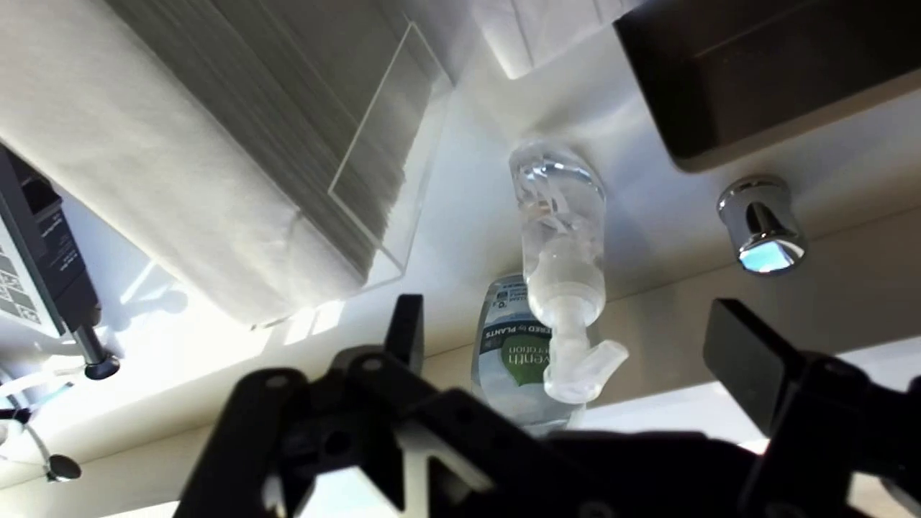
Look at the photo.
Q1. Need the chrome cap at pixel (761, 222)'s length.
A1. about 6.9 centimeters

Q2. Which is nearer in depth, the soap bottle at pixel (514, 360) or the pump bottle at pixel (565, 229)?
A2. the pump bottle

